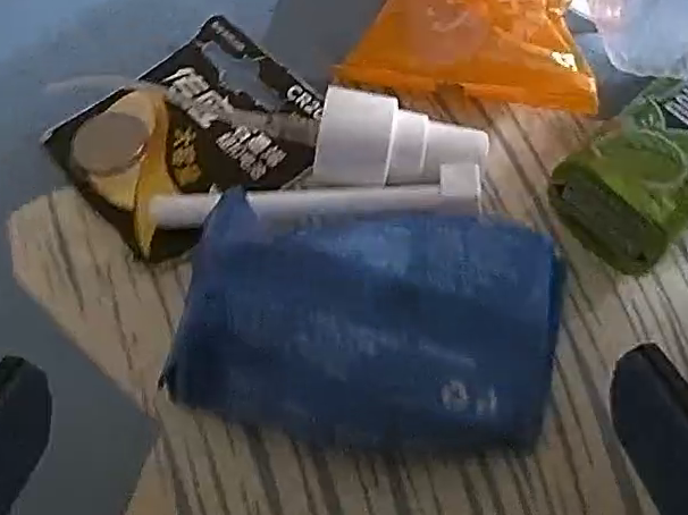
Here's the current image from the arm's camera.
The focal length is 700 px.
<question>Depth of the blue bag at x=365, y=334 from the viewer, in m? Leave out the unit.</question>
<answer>0.116</answer>
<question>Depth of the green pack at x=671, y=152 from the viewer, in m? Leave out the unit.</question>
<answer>0.140</answer>
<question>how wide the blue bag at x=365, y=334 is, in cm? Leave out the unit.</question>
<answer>4.2</answer>
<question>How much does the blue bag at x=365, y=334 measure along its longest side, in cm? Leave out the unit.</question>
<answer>6.7</answer>
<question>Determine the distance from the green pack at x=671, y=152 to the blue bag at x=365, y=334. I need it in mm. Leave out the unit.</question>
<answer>79</answer>
